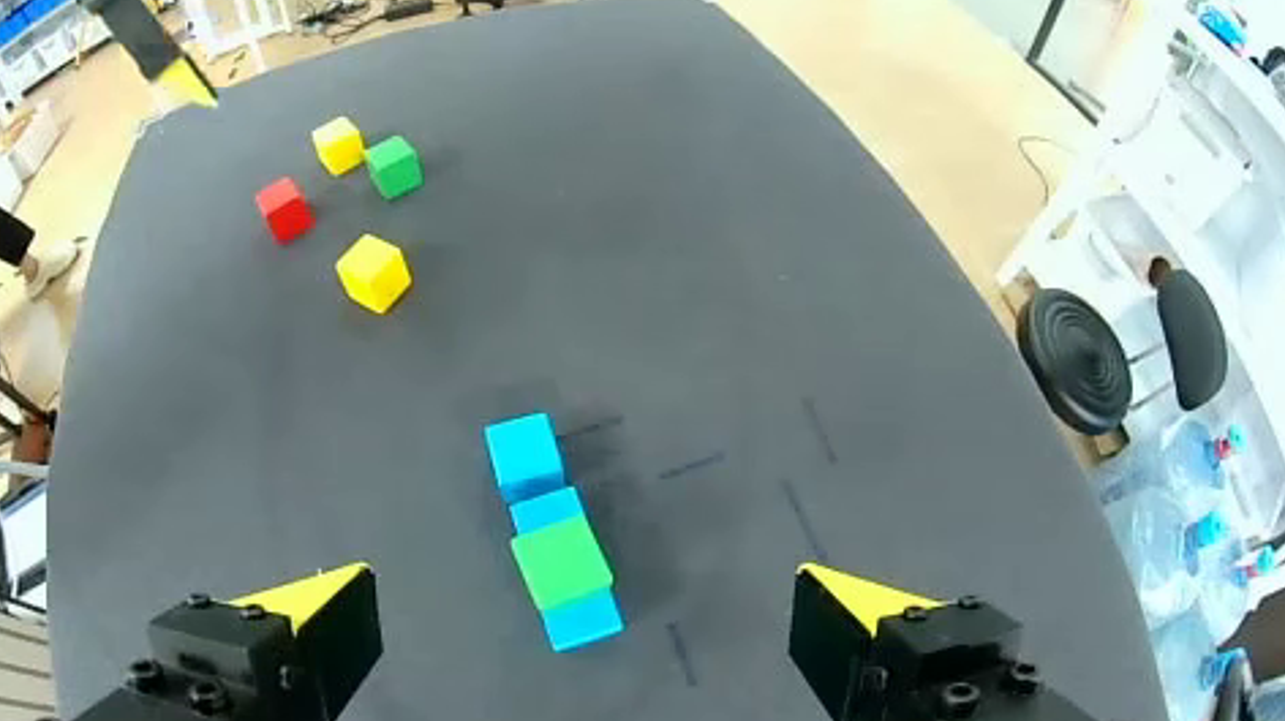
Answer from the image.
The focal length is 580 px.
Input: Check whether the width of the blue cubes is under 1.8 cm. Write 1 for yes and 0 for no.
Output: 0
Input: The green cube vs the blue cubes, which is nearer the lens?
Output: green cube
